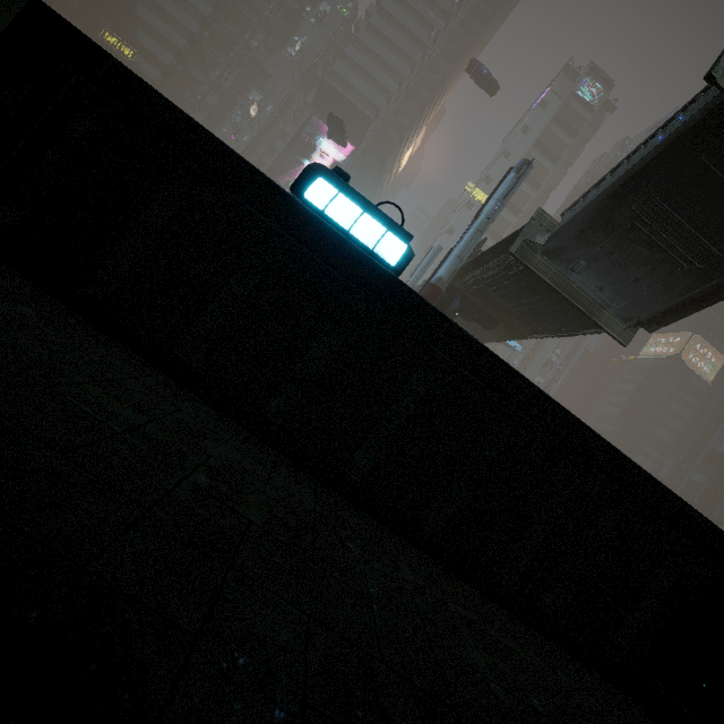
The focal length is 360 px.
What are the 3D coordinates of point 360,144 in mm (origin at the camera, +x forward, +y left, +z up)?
(55406, 260, 33330)

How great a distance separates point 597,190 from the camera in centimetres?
1163

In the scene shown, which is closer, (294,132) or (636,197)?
(636,197)

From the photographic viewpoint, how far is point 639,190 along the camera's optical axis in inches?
399

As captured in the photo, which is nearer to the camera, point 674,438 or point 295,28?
point 295,28

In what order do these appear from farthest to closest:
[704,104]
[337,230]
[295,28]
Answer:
[295,28]
[704,104]
[337,230]

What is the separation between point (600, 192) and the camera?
1132 centimetres

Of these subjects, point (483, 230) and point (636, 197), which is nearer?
point (636, 197)

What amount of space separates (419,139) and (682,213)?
82.0 m

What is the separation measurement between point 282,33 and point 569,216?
69316 mm

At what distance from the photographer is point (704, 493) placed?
6075 centimetres

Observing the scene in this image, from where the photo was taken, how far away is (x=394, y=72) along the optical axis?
53281 millimetres

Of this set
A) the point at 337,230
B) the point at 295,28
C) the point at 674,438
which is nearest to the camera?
the point at 337,230

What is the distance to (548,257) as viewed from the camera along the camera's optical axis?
12.6 metres

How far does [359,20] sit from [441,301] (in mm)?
65467

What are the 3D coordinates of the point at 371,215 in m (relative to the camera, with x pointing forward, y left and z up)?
(3.48, -0.09, 1.41)

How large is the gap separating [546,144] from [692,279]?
69.4 m

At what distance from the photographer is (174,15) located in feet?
168

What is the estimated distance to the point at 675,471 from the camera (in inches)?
2512

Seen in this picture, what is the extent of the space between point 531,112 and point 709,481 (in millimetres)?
75275

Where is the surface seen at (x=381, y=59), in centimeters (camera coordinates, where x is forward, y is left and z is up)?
(5306, -290, 4436)

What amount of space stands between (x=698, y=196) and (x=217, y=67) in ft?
223

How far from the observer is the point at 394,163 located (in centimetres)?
6775
